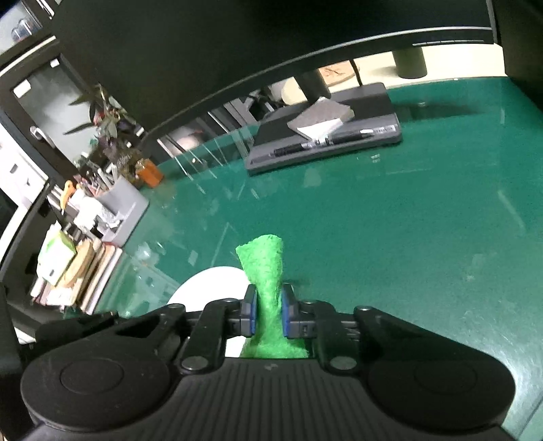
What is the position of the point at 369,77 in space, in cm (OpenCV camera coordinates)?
(24.8, -38.1, 50.9)

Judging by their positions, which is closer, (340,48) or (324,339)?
(324,339)

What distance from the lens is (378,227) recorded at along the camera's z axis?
21.8 centimetres

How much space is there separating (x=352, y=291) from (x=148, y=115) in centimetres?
40.0

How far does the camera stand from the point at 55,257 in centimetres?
38.2

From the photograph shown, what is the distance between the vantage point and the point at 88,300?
372mm

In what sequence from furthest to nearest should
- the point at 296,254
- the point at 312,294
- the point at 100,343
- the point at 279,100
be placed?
the point at 279,100 > the point at 296,254 > the point at 312,294 > the point at 100,343

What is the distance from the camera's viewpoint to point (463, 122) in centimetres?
23.1

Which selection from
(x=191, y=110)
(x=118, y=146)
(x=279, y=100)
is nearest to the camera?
(x=191, y=110)

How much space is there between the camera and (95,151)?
2.986 feet

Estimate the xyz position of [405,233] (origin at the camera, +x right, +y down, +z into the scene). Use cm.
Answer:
(11.9, 0.3, 20.0)

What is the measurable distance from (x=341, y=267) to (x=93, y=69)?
0.47 metres

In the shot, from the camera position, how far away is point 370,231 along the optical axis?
219 millimetres

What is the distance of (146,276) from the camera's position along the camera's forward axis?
35.4 cm

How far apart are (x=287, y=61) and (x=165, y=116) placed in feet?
0.72

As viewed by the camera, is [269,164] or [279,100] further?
[279,100]

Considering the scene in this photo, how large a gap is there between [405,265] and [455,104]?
10.63 inches

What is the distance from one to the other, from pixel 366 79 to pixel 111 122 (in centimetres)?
62.0

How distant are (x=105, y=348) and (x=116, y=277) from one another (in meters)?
0.43

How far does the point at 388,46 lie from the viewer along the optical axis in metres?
0.20

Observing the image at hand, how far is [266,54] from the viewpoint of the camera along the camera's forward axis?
0.816 feet

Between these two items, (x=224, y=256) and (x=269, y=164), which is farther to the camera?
(x=269, y=164)

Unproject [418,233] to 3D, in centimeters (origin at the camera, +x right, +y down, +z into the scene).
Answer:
(12.9, 0.2, 19.2)
